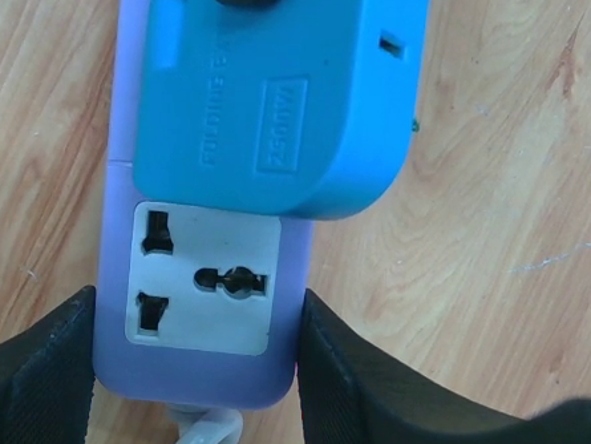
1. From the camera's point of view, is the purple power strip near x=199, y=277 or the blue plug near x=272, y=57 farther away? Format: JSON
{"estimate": "purple power strip"}
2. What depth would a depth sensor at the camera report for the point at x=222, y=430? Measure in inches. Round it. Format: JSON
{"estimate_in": 6}
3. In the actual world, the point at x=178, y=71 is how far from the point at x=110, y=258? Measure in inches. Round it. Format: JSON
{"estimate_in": 2}
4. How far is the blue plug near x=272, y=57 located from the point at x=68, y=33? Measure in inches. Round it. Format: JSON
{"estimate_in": 3}
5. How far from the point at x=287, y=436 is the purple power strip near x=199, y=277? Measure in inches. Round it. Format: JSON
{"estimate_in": 3}
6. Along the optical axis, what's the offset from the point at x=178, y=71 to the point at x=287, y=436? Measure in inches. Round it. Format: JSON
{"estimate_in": 4}
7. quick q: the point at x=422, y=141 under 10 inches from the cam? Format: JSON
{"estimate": true}
